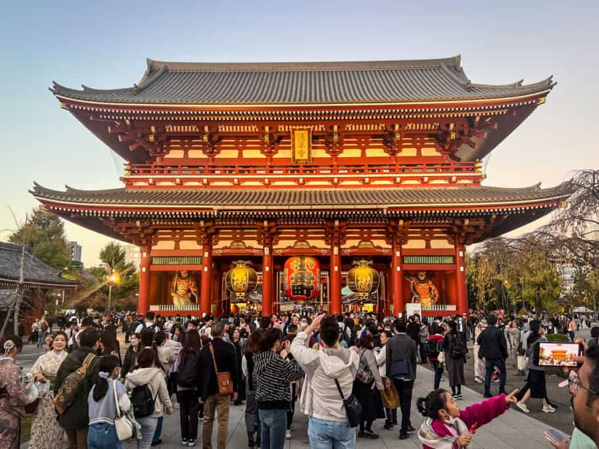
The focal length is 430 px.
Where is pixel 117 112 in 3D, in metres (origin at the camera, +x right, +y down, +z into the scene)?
(-7.97, -4.89, 18.80)

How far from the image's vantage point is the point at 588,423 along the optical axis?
2020mm

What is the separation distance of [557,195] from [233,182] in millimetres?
13390

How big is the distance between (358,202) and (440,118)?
18.2 ft

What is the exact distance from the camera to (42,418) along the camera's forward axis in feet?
18.0

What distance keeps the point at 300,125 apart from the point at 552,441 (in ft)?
60.0

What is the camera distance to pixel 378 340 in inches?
374

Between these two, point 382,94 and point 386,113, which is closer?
point 386,113

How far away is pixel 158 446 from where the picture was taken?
22.7 feet

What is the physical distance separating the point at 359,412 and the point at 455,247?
53.3 ft

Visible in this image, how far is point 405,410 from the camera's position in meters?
7.43

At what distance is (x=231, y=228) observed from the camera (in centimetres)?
1993

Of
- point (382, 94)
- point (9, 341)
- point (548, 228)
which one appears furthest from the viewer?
point (382, 94)

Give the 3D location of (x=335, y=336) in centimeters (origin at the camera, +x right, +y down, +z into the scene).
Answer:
(35, 111, 427)

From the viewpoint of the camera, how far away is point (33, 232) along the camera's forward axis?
46.5m

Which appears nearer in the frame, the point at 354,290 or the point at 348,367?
the point at 348,367

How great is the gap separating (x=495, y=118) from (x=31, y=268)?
90.2 feet

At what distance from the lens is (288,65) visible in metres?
28.5

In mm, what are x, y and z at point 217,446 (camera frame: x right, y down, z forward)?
(-1208, 3281, 6377)

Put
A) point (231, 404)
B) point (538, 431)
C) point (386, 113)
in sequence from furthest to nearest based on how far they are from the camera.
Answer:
point (386, 113), point (231, 404), point (538, 431)

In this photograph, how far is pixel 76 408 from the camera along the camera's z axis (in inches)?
191

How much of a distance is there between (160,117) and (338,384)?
17399 mm

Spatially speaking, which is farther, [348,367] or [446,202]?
[446,202]
